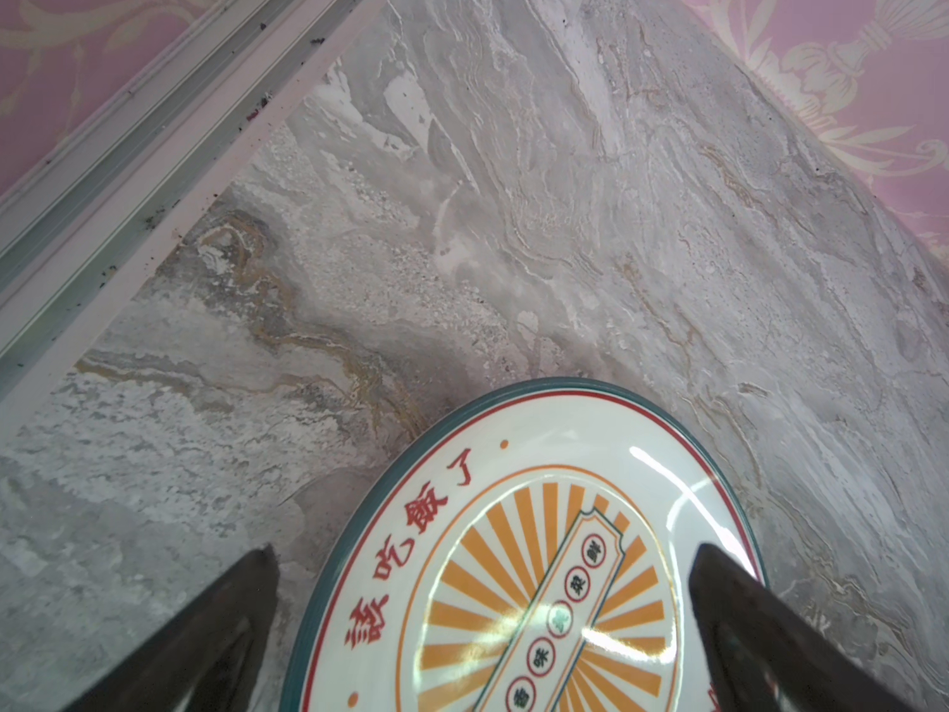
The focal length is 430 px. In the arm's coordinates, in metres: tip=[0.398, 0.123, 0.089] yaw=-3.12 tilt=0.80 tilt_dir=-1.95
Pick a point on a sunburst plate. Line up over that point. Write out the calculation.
Sunburst plate: pixel (538, 545)
Spot straight below the gripper: (412, 525)
Offset right in the picture ≈ 0.055 m
Offset up in the picture ≈ -0.012 m
Picture right, in the arm's axes = (cos(yaw), sin(yaw)) = (cos(-3.12), sin(-3.12)) = (-1.000, -0.022)
Picture up, in the arm's axes = (-sin(yaw), cos(yaw)) = (0.022, -1.000)
Move = offset right · picture right + offset up · picture up = 0.055 · (-1.000, -0.022) + (-0.012) · (0.022, -1.000) = (-0.055, 0.011) m
Goal = tip + move = (0.398, 0.123) + (-0.055, 0.011) = (0.343, 0.134) m
Length of the move = √((-0.055)² + 0.011²) = 0.056 m
Already lined up (within 0.02 m)? 0.056 ≥ 0.02, so no
